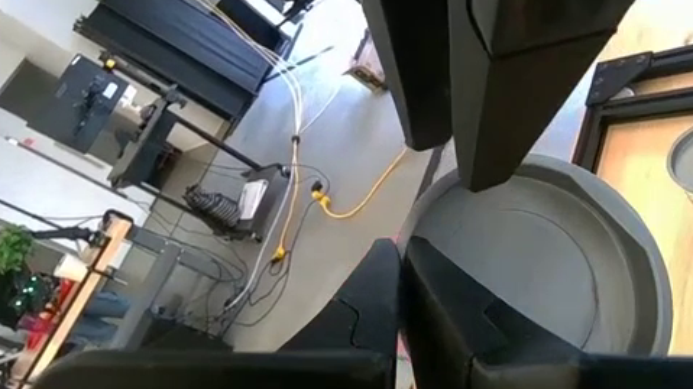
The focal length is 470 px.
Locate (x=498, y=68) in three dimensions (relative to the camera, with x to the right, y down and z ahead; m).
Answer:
(0.027, -0.022, 0.081)

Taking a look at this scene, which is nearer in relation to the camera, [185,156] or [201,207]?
[201,207]

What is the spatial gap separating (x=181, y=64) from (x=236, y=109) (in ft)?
2.16

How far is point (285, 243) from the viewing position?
2829 millimetres

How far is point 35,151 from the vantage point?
12.979ft

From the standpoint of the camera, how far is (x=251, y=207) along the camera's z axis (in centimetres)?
315.3

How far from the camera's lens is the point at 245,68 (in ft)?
15.30

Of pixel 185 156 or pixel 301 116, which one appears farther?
pixel 185 156

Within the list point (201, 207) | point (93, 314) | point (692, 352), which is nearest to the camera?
point (692, 352)

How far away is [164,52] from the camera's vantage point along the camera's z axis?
428.7 cm

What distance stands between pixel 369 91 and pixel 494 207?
2979 millimetres

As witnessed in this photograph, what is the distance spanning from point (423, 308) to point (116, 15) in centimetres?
476.9

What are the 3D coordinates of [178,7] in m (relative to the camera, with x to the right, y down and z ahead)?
(-1.557, -1.732, 4.269)

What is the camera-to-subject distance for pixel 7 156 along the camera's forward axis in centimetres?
389.7

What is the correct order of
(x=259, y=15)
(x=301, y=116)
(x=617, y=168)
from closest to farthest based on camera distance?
1. (x=617, y=168)
2. (x=301, y=116)
3. (x=259, y=15)

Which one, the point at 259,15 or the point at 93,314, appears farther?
the point at 259,15

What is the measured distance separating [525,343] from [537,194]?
0.07 meters

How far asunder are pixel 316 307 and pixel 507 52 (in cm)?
229.2

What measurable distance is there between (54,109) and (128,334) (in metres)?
1.40

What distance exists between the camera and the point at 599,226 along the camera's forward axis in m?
0.12

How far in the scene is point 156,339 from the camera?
251.9cm

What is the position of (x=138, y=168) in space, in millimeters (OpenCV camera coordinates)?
(-1277, -161, 2868)

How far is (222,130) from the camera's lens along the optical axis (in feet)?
15.40
